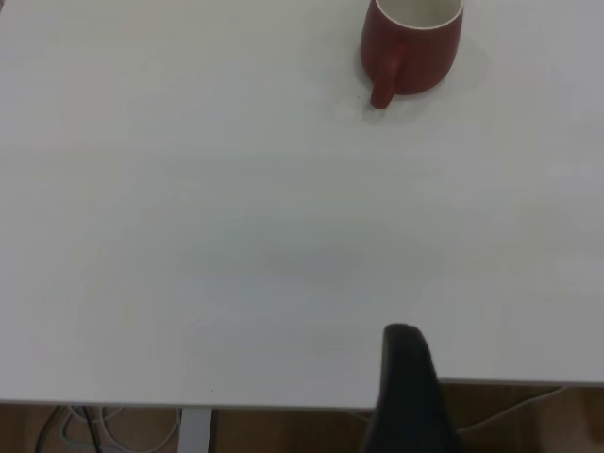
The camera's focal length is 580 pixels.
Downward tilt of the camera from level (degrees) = 64
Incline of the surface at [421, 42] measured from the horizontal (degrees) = 87
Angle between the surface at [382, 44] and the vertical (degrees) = 7
